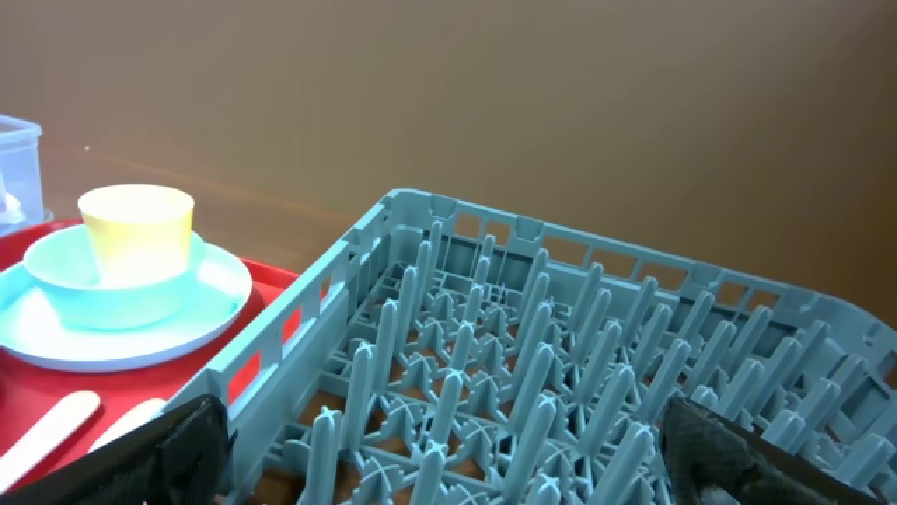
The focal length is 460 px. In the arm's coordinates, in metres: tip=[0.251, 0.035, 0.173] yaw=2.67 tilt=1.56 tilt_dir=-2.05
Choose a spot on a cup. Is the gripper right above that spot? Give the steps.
Cup: pixel (135, 232)
Going straight down, the gripper lands: below the image
Gap right in the image ~ -0.211 m
Gap up in the image ~ 0.230 m
Image right, in the arm's axes = (cos(yaw), sin(yaw)) = (cos(2.67), sin(2.67)) = (-0.891, 0.454)
Image up, in the arm's axes = (-sin(yaw), cos(yaw)) = (-0.454, -0.891)
Move = gap right * image right + gap up * image up = -0.211 * (-0.891, 0.454) + 0.230 * (-0.454, -0.891) = (0.084, -0.301) m
Goal = tip + move = (0.251, 0.035) + (0.084, -0.301) = (0.335, -0.266) m
Length of the move = sqrt(0.084**2 + (-0.301)**2) = 0.313 m
Lined up (within 0.02 m)? 0.313 >= 0.02, so no
